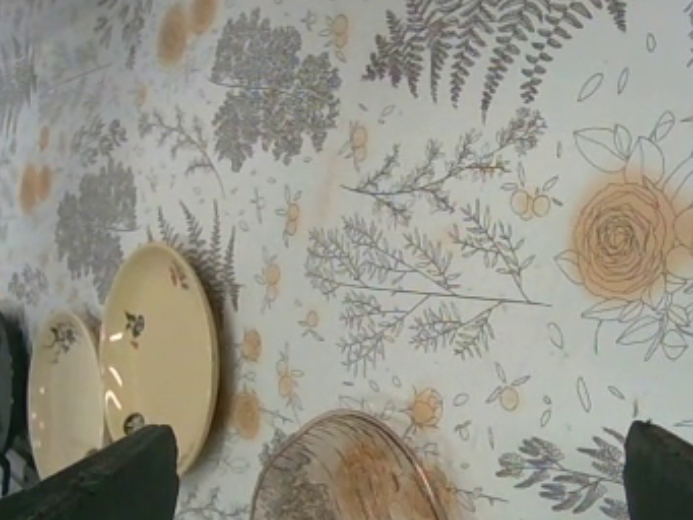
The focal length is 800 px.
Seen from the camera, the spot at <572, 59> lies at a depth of thirty centimetres.
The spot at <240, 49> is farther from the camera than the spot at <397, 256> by eleven centimetres.
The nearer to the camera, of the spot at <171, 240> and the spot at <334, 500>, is the spot at <334, 500>.
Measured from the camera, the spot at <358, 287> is thirty-eight centimetres away.
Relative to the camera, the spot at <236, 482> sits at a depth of forty-six centimetres.
